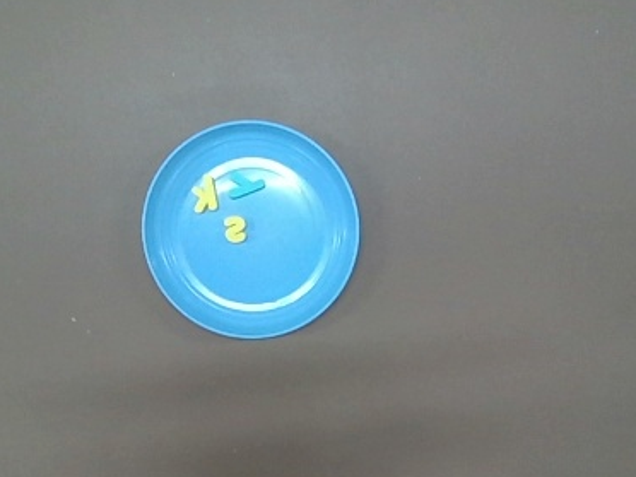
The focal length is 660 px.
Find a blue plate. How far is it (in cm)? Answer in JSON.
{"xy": [252, 221], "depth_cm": 62.2}
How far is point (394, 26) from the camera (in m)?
0.601
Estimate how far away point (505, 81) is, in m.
0.615
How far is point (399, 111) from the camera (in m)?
0.616
